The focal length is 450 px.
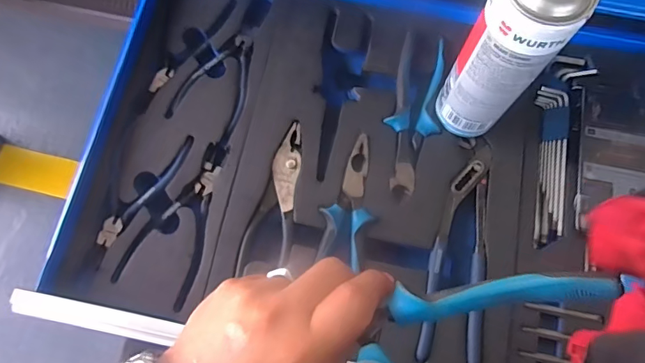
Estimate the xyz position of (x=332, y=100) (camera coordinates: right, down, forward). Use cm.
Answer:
(1.1, -8.8, 48.7)

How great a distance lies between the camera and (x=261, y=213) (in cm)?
46.1

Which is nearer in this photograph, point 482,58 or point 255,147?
point 482,58

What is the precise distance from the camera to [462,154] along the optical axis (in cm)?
47.3

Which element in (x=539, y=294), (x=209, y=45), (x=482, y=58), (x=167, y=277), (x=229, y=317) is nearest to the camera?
(x=539, y=294)

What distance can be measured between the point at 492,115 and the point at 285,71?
0.217 meters

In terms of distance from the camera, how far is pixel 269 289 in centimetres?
24.7

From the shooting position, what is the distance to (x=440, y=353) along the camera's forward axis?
417 millimetres

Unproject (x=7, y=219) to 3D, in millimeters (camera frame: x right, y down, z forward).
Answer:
(-858, 103, 1223)

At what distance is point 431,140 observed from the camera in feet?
1.557

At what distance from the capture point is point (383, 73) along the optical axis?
0.503m

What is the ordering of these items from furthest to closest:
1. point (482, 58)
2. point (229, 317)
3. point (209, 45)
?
point (209, 45) > point (482, 58) > point (229, 317)

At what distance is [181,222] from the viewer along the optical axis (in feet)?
1.493

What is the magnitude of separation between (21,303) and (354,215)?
1.047 ft

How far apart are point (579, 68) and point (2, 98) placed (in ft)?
4.722

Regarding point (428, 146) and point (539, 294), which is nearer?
point (539, 294)

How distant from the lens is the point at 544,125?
487 mm

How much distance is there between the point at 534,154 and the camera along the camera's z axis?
47.7 cm

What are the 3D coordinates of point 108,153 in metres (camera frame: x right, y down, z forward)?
(-0.228, -0.030, 0.478)

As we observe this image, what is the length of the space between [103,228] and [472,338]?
1.232 feet

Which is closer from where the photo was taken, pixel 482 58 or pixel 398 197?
pixel 482 58

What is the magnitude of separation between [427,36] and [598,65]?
190mm

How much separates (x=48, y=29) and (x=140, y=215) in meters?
1.138
